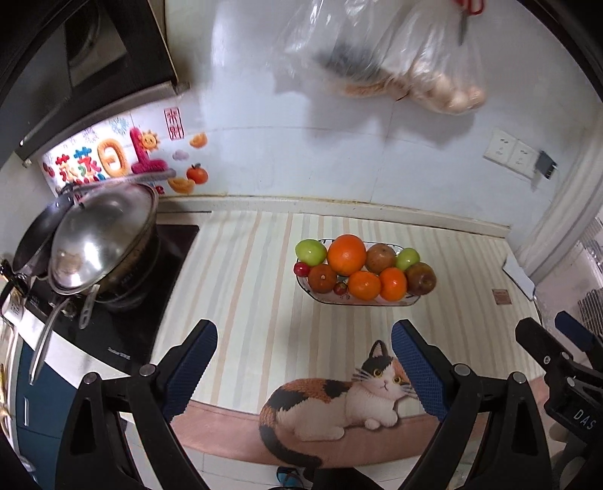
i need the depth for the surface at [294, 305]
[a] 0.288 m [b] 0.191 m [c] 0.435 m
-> [c]
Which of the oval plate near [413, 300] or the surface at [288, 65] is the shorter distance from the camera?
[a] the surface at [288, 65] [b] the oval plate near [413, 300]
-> [a]
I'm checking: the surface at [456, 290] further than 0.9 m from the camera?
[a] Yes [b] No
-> [b]
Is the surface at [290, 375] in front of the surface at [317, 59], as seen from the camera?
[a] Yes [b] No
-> [b]
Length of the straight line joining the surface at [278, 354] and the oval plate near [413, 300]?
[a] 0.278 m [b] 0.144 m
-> [a]
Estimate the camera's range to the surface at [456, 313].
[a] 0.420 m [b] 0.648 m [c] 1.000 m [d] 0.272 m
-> [a]
